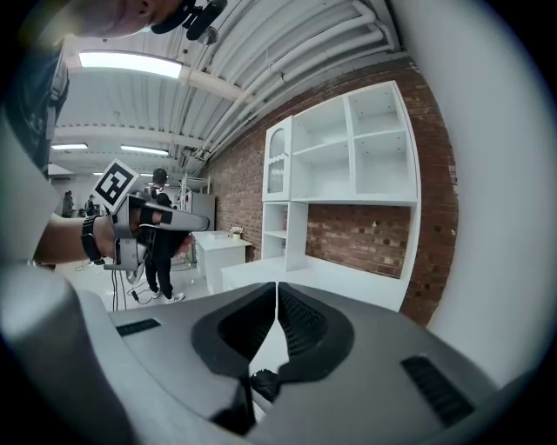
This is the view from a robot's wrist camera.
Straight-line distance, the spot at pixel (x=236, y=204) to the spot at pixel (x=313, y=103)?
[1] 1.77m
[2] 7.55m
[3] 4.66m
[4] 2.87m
1

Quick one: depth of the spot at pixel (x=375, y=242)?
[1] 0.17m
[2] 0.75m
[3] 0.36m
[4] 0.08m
2

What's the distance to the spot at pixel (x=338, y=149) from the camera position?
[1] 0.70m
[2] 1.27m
1

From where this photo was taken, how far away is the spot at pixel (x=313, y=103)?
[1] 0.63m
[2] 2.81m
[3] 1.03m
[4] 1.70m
3

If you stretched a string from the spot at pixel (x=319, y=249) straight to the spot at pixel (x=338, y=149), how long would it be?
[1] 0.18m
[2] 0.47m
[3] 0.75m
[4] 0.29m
3

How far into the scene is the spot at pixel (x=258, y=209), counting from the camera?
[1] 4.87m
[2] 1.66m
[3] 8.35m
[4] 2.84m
2

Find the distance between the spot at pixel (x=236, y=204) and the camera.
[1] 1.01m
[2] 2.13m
2

